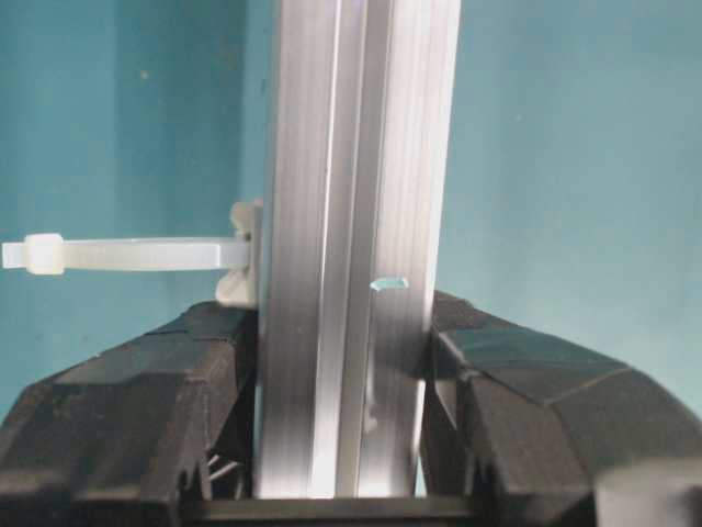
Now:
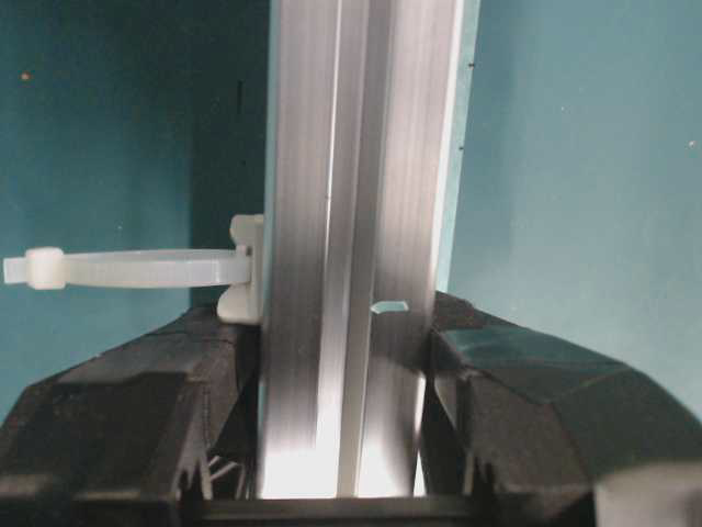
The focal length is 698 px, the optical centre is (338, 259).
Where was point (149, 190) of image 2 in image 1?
[231, 149]
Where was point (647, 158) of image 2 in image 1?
[504, 138]
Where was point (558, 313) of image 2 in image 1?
[458, 225]
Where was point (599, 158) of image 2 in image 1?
[477, 137]
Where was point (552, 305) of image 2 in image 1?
[454, 221]
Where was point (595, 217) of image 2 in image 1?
[476, 170]
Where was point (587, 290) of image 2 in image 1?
[473, 212]
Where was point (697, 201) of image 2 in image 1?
[533, 162]
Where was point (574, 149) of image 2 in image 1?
[463, 132]
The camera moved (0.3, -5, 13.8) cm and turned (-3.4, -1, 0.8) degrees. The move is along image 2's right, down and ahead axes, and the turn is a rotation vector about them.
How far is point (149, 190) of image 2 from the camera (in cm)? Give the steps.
Same point in image 1: (231, 149)
Lens distortion: small
With the camera's turn undone = (231, 149) rotated by (3.4, 1, -0.8) degrees = (240, 108)
Shift in x = 240 - 149 = 91 px
Pixels from centre = 240 - 338 = -98 px
Depth = (focal length * move right - pixels from centre * move ahead) / shift = (698 * 0.3 - (-98) * 13.8) / 91 = (209.4 - (-1352.4)) / 91 = 1561.8 / 91 = 17.2 cm
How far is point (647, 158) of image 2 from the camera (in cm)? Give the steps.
Same point in image 1: (504, 138)
Lens distortion: small
With the camera's turn undone = (504, 138) rotated by (3.4, 1, -0.8) degrees = (517, 92)
Shift in x = 517 - 647 = -130 px
Pixels from centre = 517 - 338 = 179 px
Depth = (focal length * move right - pixels from centre * move ahead) / shift = (698 * 0.3 - 179 * 13.8) / (-130) = (209.4 - 2470.2) / (-130) = -2260.8 / (-130) = 17.4 cm
